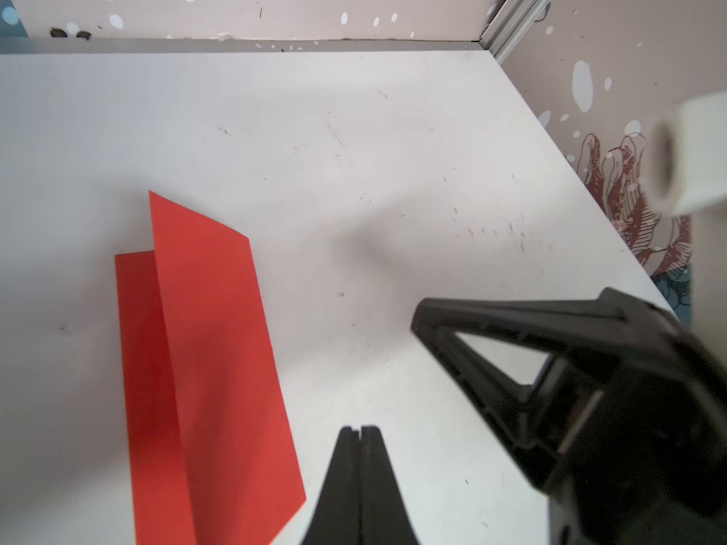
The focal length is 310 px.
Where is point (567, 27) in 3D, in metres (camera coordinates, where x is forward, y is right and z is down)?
(0.440, 0.299, -0.337)

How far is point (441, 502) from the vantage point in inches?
7.59

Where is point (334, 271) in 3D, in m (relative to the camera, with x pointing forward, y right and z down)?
(0.222, -0.021, -0.001)

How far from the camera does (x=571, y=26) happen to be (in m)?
0.436

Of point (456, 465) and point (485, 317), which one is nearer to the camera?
point (485, 317)

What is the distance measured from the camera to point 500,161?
0.365m

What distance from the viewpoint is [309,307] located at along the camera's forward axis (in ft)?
0.672

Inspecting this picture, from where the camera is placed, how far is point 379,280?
0.235m

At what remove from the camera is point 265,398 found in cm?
16.5

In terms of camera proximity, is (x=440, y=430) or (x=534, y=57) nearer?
(x=440, y=430)

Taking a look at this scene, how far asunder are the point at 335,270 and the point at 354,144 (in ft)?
0.405

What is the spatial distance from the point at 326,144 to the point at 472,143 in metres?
0.188

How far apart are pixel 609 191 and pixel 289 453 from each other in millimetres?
558

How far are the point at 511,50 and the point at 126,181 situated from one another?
0.588 m

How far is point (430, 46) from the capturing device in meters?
0.421

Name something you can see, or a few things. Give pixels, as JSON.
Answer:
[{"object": "folded paper", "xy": [216, 354]}]

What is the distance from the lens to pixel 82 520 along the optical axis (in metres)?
0.131
